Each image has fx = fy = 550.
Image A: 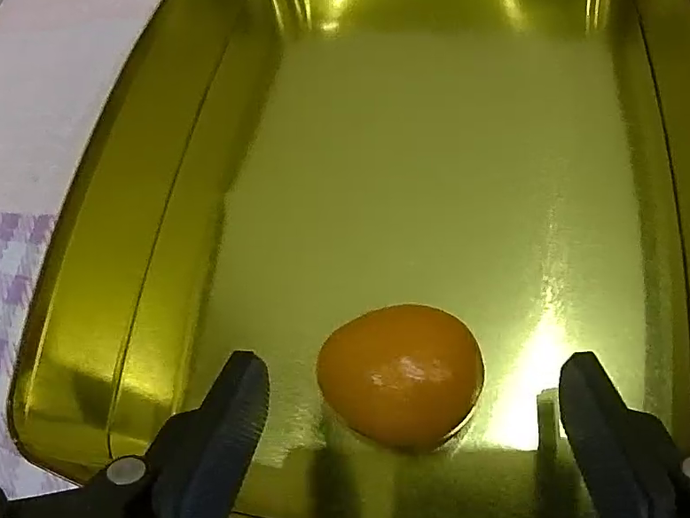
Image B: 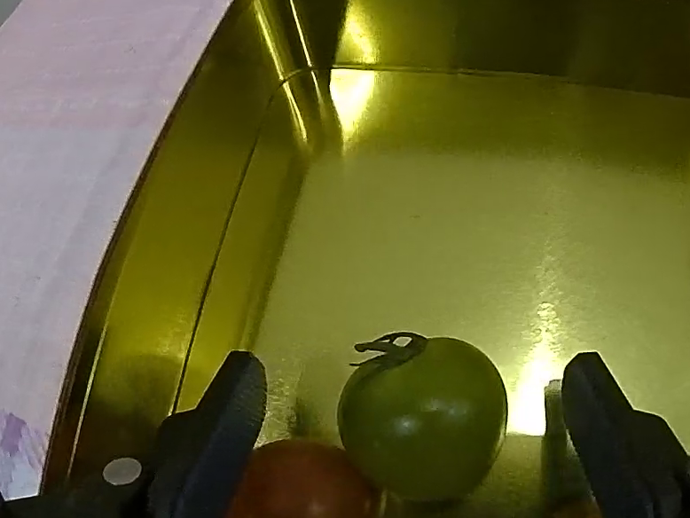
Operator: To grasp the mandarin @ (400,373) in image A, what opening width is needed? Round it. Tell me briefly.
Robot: Something like 4 cm.
